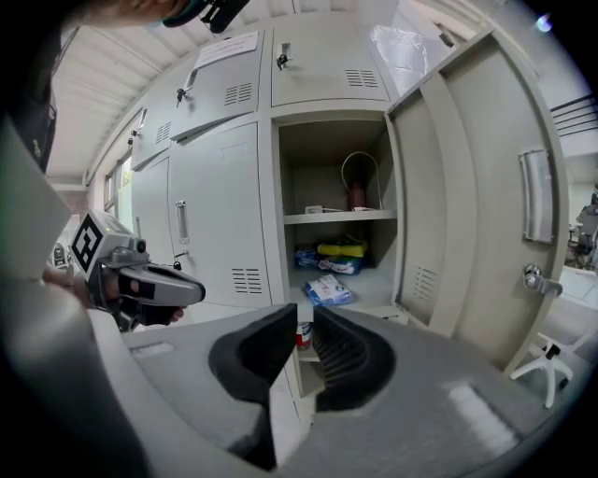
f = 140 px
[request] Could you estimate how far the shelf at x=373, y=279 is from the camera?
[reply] 40.9 cm
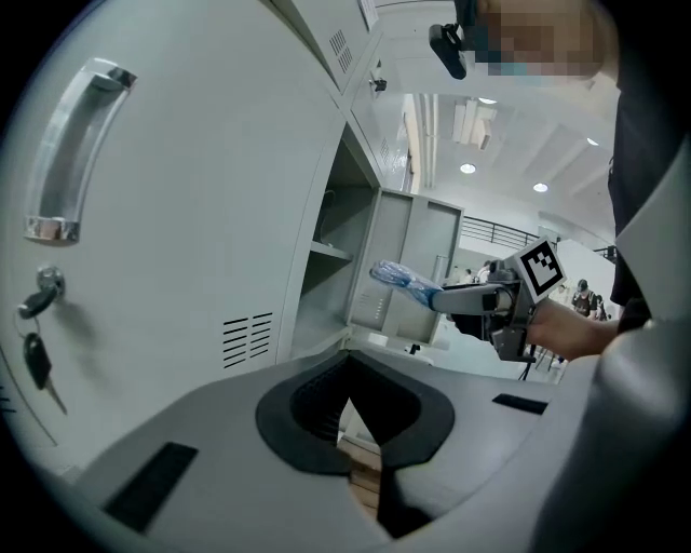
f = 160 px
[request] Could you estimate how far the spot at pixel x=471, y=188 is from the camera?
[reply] 426.4 cm
